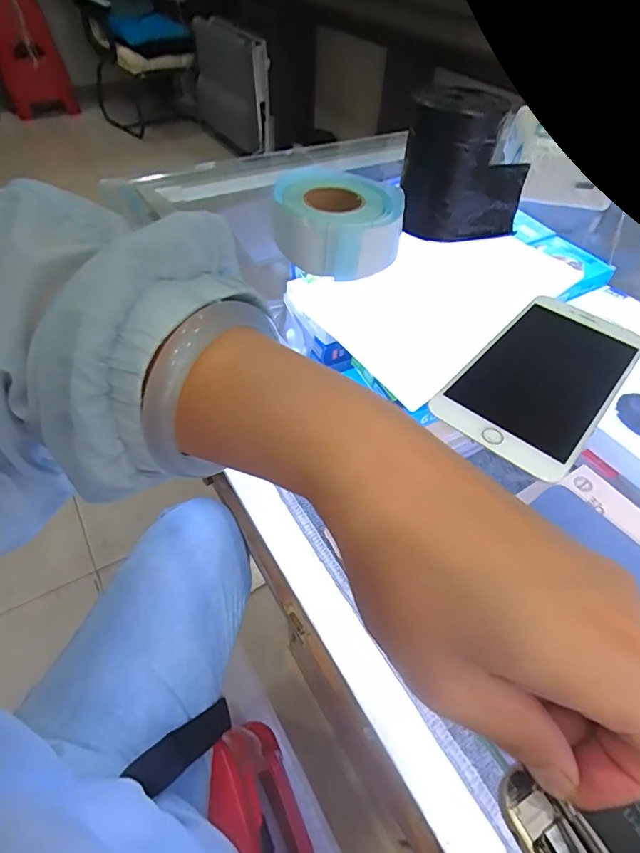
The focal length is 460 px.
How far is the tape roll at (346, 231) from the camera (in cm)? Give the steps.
Edges: (272, 224), (402, 224)
Real size ≈ 9.7 cm
Size in pixels = 402 - 272 = 130 px
Distance from the camera = focal length * real size / size in pixels = 460 * 9.7 / 130 = 34.3 cm
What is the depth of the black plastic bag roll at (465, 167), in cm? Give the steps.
Edges: (463, 87), (463, 241)
Real size ≈ 11.9 cm
Size in pixels = 241 - 87 = 154 px
Distance from the camera = focal length * real size / size in pixels = 460 * 11.9 / 154 = 35.5 cm
